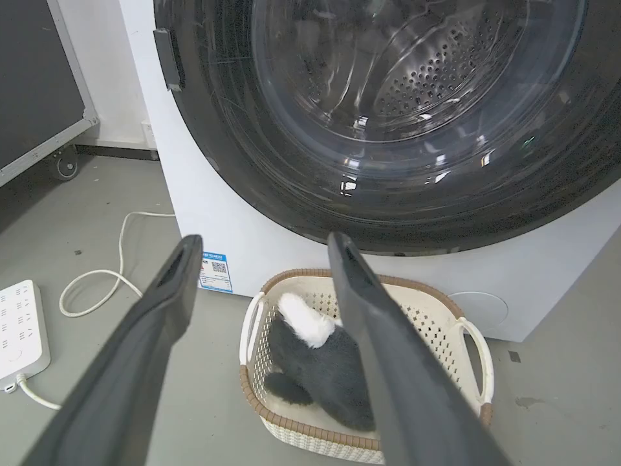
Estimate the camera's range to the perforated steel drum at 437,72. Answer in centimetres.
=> 36.0 cm.
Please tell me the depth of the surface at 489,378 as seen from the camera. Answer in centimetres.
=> 38.2 cm.
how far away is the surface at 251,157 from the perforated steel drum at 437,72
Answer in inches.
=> 9.2 in.
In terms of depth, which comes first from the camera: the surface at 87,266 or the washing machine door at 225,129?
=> The washing machine door at 225,129.
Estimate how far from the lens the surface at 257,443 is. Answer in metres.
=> 0.457 m.
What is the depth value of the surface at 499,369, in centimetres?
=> 57.2 cm.
